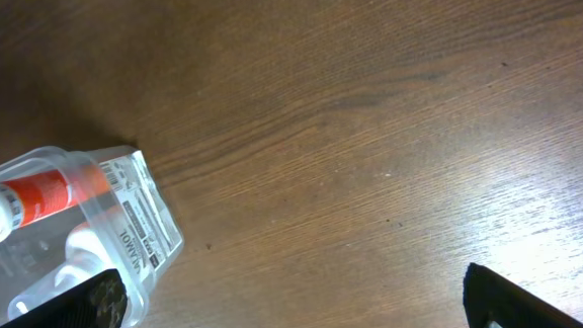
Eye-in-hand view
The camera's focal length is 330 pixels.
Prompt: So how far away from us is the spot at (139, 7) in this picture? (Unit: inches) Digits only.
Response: 10.7

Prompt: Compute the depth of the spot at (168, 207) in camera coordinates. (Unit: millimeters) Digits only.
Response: 303

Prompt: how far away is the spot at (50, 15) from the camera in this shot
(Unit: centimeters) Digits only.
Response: 28.1

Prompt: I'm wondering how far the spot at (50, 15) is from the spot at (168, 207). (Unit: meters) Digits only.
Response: 0.198

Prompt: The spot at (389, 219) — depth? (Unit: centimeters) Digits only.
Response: 28.7

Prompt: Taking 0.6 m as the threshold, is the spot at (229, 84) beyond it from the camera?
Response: No.

